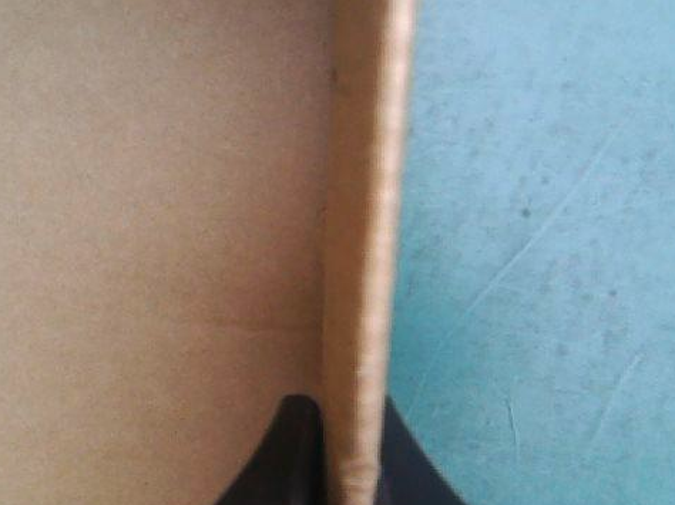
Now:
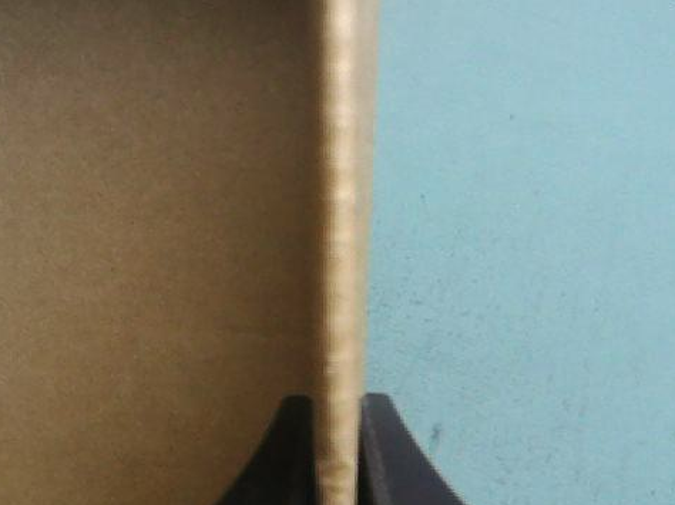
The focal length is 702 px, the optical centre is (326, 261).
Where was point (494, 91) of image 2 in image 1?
out of view
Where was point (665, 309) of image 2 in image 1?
out of view
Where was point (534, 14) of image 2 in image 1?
out of view
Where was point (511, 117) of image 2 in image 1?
out of view
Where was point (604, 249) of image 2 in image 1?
out of view
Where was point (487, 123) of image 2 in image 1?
out of view
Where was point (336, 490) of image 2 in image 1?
moved
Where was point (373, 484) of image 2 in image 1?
on the gripper
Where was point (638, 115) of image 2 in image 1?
out of view
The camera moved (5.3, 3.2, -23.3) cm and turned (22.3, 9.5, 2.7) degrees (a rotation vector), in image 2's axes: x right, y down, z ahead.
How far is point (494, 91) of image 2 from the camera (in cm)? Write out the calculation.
In image 1: out of view, so can't triangulate
Estimated depth ≈ 48.0 cm
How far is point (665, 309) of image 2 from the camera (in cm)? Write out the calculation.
In image 1: out of view, so can't triangulate
Estimated depth ≈ 45.3 cm
